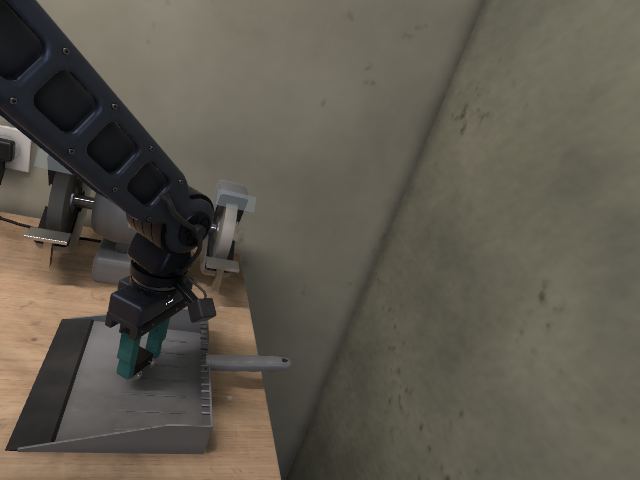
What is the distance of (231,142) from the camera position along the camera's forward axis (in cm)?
97.5

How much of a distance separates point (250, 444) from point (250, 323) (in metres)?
0.277

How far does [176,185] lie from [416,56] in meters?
0.722

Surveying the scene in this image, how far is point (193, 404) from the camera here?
0.623 metres

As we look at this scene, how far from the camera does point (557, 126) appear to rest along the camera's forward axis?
2.374 feet

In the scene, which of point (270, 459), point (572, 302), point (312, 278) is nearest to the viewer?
point (270, 459)

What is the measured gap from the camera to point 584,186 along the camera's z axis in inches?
25.87

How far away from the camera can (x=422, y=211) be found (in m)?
1.044

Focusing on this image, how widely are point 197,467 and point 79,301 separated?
36.9cm

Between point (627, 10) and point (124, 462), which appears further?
point (627, 10)

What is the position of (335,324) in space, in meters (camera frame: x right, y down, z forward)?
(0.044, 0.242, 1.274)

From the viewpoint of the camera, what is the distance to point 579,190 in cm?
66.4

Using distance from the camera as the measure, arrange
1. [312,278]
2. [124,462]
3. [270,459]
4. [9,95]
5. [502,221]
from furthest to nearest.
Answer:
[312,278], [502,221], [270,459], [124,462], [9,95]

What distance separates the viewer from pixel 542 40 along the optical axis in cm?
78.9

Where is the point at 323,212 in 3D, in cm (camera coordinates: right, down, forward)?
(0.9, -6.8, 110.6)

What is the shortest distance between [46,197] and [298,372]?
0.802 meters

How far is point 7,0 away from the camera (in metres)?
0.285

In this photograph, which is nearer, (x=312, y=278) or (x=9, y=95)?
(x=9, y=95)

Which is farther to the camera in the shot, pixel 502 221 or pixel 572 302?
pixel 502 221

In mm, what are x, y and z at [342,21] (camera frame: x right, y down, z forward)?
(47, -452, 921)

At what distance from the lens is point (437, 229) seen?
0.976 metres

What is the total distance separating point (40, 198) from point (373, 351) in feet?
2.740

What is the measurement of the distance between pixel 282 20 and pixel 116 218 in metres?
0.504
